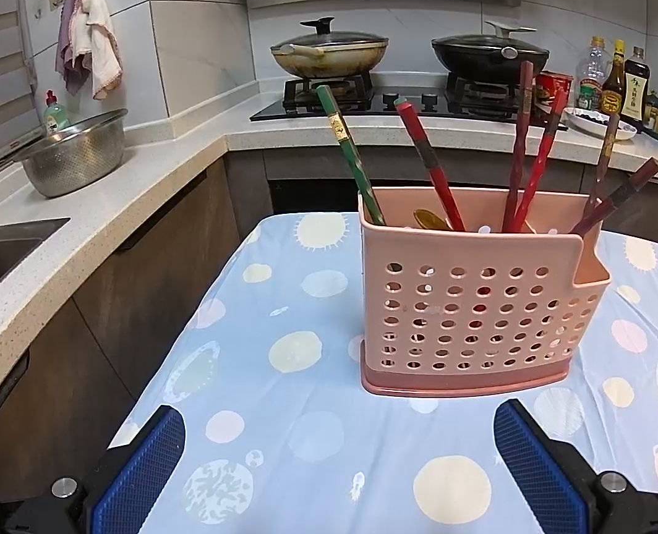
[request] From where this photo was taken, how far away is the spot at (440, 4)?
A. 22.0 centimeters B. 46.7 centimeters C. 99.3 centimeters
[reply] C.
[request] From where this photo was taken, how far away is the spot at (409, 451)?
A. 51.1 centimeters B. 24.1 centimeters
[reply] B.
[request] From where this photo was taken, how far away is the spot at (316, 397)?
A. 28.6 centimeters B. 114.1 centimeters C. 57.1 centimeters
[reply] A.
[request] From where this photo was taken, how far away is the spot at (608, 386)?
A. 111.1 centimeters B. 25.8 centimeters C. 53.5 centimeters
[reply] B.
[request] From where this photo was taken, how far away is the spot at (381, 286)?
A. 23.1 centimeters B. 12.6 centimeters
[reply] A.
